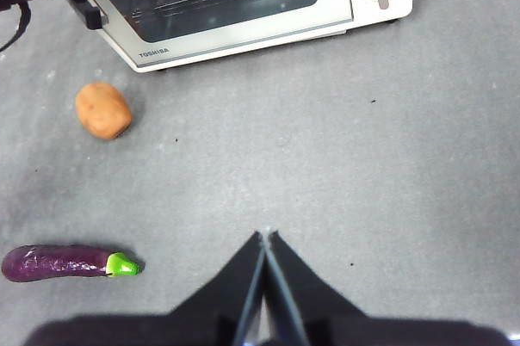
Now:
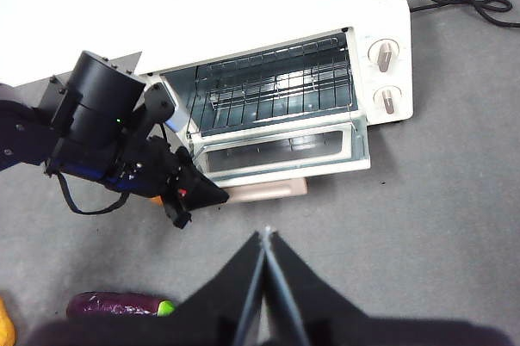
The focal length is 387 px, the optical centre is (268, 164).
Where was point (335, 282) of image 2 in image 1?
[314, 224]
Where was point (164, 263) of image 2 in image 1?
[115, 208]
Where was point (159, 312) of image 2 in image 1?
[109, 269]
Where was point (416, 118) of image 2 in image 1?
[415, 15]
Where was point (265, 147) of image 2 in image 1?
[230, 62]
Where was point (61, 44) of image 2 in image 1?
out of view
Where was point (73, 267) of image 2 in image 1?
[11, 215]
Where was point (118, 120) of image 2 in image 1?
moved
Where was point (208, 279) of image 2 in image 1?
[167, 225]
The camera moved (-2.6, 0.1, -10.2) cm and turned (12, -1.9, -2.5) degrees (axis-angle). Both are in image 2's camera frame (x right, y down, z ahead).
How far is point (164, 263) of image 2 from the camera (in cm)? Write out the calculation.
Match in image 1: (115, 208)
Lens distortion: small
With the camera's turn undone = (115, 208) rotated by (-12, 1.9, 2.5) degrees = (120, 285)
Disparity in x = 120 - 164 = -44 px
Pixels from centre = 120 - 268 = -148 px
Depth = (focal length * move right - pixels from centre * move ahead) / disparity = (387 * (-2.6) - (-148) * (-10.2)) / (-44) = (-1006.2 - 1509.6) / (-44) = -2515.8 / (-44) = 57.2 cm
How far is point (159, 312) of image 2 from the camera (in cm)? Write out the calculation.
Match in image 1: (109, 269)
Lens distortion: small
With the camera's turn undone = (109, 269) rotated by (-12, 1.9, 2.5) degrees = (105, 353)
Disparity in x = 105 - 159 = -54 px
Pixels from centre = 105 - 268 = -163 px
Depth = (focal length * move right - pixels from centre * move ahead) / disparity = (387 * (-2.6) - (-163) * (-10.2)) / (-54) = (-1006.2 - 1662.6) / (-54) = -2668.8 / (-54) = 49.4 cm
